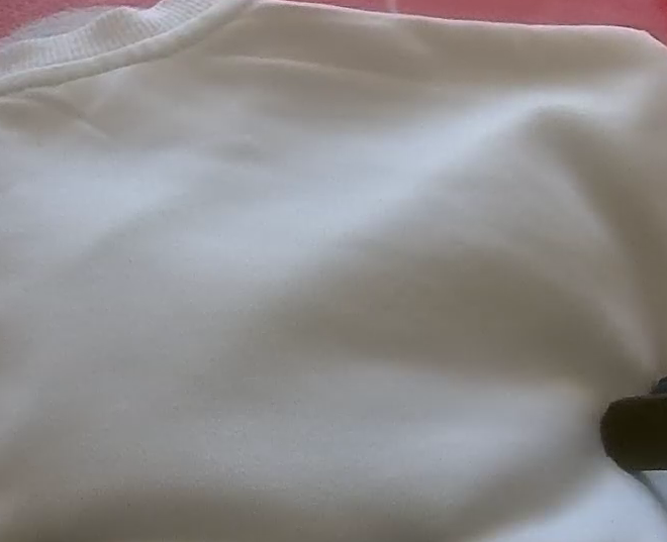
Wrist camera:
Operator: How far into the scene is the spot at pixel (539, 122), counting from the camera?
Robot: The spot at pixel (539, 122) sits about 173 millimeters away.
Operator: How far does the camera sit from the spot at pixel (267, 447)?
Robot: Close to 134 millimeters.
Operator: What is the distance between the spot at pixel (207, 540) and the spot at pixel (136, 268), measured point to point?
Robot: Best guess: 54 millimeters.
Operator: What's the camera depth reading for the spot at pixel (207, 540)?
Robot: Looks like 127 millimeters.
